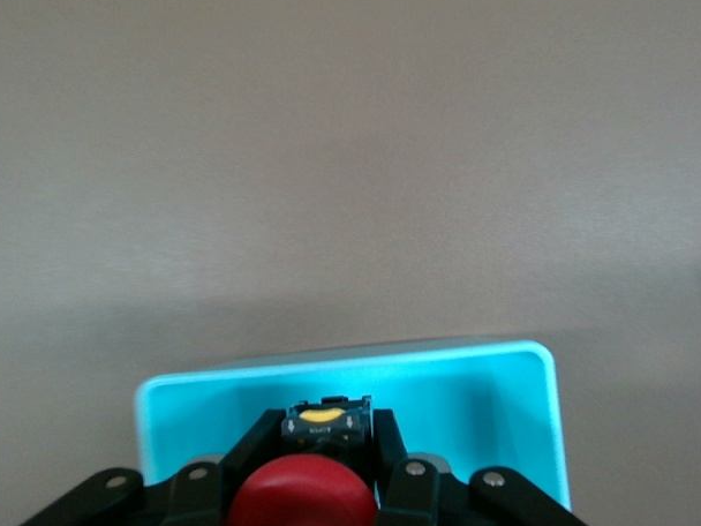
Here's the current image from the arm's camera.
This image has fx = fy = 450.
Need depth of the red button from the camera. In metres, please. Tell me briefly. Don't guess: give "none" if it isn't shown.
The red button sits about 0.103 m away.
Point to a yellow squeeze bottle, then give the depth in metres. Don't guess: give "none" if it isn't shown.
none
